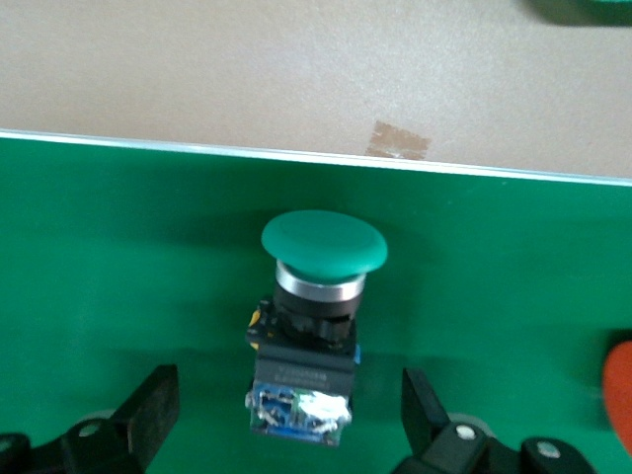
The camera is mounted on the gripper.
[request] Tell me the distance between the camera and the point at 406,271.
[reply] Approximately 141mm.
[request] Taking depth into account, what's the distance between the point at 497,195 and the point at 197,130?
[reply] Straight line: 147mm.
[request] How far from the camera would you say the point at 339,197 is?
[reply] Its depth is about 135mm.
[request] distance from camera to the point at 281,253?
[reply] Its depth is about 121mm.
